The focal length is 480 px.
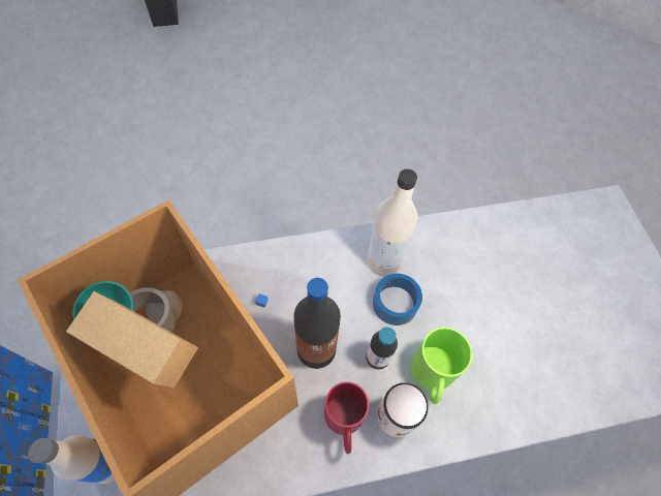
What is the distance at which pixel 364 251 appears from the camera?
1.044 meters

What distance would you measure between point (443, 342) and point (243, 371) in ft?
1.262

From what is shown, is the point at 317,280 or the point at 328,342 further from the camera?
the point at 328,342

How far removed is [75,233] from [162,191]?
34.3 centimetres

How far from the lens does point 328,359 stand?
888 mm

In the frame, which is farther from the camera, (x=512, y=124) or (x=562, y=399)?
(x=512, y=124)

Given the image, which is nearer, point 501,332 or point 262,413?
point 262,413

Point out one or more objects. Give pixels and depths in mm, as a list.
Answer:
- bottle (394, 227): 848 mm
- box (132, 340): 697 mm

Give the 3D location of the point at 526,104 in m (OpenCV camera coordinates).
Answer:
(0.893, -0.651, 2.166)

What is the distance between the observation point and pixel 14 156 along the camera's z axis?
6.363ft

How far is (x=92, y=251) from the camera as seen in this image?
2.612 ft

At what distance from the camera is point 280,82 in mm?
2185

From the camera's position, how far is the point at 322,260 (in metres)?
1.031

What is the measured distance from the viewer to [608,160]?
2025mm

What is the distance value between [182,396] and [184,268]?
0.263 metres

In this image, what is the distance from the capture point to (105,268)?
0.849 m

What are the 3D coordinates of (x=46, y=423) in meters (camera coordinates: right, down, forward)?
(-0.853, 0.528, 1.454)

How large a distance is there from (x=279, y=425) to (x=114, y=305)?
362mm
